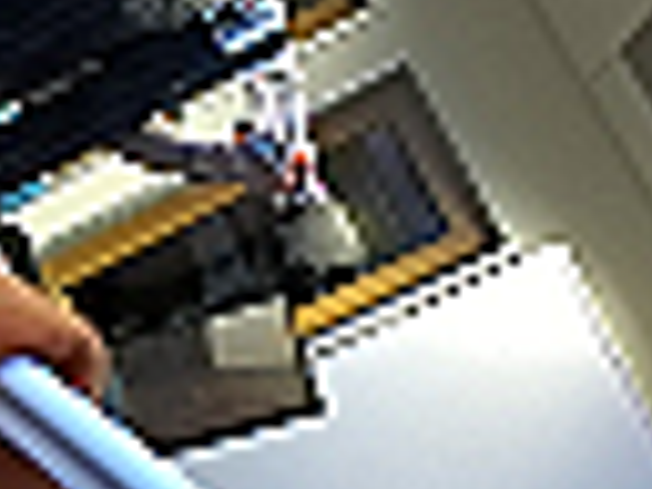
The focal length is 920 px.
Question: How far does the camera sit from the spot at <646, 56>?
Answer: 146.0 in.

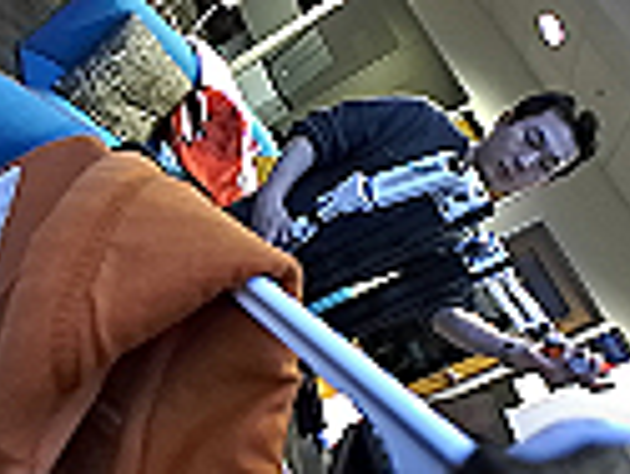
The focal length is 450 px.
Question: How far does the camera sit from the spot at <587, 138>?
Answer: 40.4 in.

